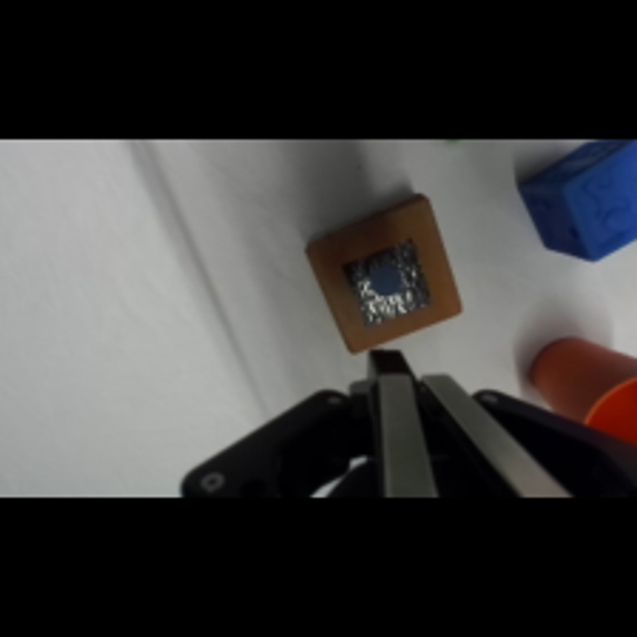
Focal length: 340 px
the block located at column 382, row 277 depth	24.3 centimeters
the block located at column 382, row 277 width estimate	8.9 centimeters
